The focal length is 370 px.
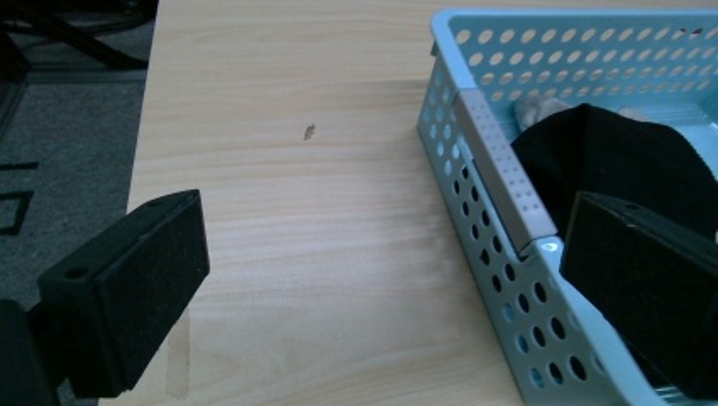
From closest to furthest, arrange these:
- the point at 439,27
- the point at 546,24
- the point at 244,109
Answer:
1. the point at 439,27
2. the point at 546,24
3. the point at 244,109

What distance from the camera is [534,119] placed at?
0.26 m

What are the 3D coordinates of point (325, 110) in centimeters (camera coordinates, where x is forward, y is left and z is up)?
(27.2, 2.4, 6.9)

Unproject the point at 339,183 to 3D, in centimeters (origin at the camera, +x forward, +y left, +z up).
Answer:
(23.9, 1.3, 1.3)

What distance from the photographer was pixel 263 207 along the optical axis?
22.3cm

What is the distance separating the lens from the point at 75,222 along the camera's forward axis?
86.8 cm

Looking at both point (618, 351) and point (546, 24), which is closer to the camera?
point (618, 351)

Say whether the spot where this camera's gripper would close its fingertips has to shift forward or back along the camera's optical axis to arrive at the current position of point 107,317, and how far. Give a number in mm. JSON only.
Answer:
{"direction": "back", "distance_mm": 54}

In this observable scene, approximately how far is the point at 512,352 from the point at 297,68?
0.25m

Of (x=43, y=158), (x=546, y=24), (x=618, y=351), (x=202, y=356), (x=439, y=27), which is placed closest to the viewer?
(x=618, y=351)

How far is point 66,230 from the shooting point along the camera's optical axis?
854 mm

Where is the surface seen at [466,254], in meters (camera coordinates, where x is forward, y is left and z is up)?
(0.217, -0.064, -0.030)

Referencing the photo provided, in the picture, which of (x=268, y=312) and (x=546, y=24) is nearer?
(x=268, y=312)

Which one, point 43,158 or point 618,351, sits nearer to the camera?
point 618,351

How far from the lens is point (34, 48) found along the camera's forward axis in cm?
114.3

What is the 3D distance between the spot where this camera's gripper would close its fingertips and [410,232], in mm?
117

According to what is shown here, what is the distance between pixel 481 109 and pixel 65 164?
1134 mm

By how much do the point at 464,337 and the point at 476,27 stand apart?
0.18 meters

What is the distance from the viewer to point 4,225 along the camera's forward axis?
844mm

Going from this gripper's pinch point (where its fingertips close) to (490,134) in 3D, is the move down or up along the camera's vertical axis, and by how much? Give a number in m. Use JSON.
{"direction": "up", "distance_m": 0.032}

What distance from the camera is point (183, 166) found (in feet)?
0.76

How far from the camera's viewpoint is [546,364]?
0.16 meters

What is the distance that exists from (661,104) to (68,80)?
55.52 inches

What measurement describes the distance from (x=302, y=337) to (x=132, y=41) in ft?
4.67

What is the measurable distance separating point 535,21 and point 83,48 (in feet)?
4.20

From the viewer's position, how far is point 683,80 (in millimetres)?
298

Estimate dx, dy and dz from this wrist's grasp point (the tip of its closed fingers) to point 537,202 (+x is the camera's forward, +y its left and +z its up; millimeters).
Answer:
(30, -59, 2)
